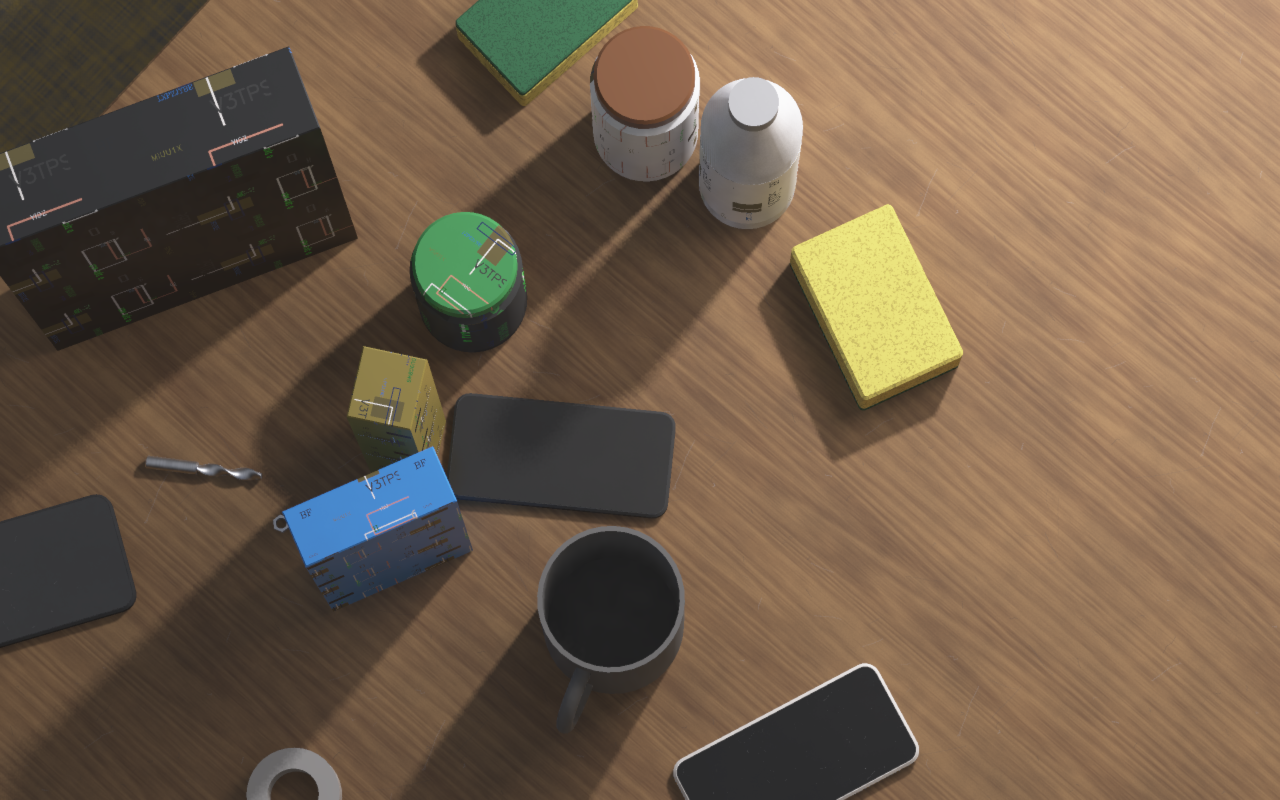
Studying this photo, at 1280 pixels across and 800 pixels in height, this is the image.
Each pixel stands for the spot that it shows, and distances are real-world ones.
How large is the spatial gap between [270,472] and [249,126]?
31.5 cm

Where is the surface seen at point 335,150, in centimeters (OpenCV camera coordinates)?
(-19.7, -16.1, 248.2)

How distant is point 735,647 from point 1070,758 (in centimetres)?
22.0

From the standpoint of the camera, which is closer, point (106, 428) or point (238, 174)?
point (238, 174)

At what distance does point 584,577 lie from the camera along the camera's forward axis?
242.3 cm

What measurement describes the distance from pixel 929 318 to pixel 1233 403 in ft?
0.671

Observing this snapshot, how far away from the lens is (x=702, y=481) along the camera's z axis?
96.01 inches

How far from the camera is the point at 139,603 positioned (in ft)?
7.961

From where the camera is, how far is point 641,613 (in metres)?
2.419

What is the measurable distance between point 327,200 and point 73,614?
31.1cm

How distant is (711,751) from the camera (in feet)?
7.867

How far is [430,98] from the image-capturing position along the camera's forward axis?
97.95 inches

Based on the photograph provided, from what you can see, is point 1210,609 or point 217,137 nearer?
point 217,137

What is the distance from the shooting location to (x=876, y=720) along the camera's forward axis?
2401 millimetres

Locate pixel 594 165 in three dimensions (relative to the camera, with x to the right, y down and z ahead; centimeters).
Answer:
(-2.9, -15.1, 247.9)

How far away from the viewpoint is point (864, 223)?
243.0cm

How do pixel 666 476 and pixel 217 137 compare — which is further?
pixel 666 476
